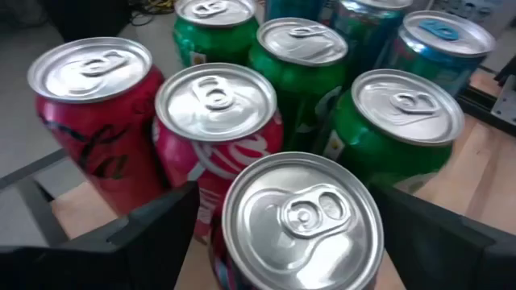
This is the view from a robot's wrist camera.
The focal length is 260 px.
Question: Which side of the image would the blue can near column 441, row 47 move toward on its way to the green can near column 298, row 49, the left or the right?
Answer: left

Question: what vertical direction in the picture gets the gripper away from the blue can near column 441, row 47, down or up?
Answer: down

